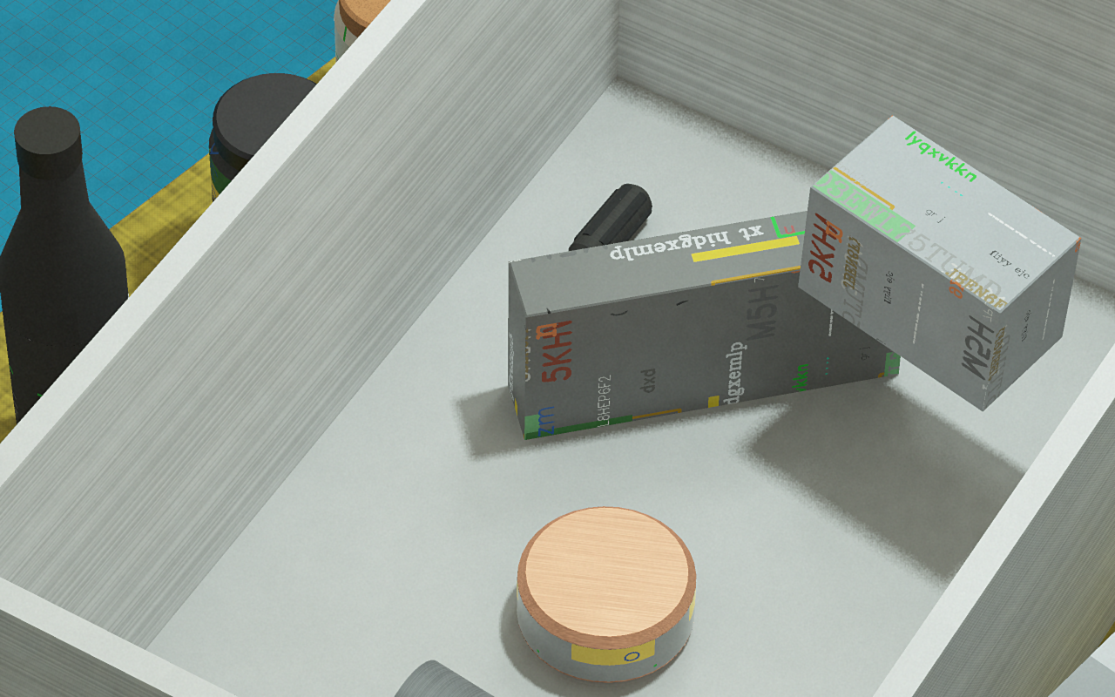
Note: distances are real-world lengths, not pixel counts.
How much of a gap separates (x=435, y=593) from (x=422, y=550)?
0.090 ft

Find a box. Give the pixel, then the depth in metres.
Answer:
(937, 262), 2.106 metres

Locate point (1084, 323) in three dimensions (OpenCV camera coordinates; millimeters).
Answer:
(267, -13, 2304)

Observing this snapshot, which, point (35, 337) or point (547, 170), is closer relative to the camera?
point (35, 337)

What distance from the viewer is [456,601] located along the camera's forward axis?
85.99 inches

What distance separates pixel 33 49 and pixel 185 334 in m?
1.692

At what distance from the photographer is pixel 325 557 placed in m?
2.201

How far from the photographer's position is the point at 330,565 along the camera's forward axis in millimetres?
2198

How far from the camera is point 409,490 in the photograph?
7.310 ft

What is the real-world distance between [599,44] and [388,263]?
207 mm

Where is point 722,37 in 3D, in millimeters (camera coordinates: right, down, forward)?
(85, -161, 2346)

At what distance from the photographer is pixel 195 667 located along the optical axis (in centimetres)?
215.7

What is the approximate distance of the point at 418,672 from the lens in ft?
6.814

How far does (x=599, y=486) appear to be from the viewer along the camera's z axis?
2.231 metres

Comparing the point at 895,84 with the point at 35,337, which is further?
the point at 895,84

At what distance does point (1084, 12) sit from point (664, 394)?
0.914ft

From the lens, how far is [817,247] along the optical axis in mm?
2159
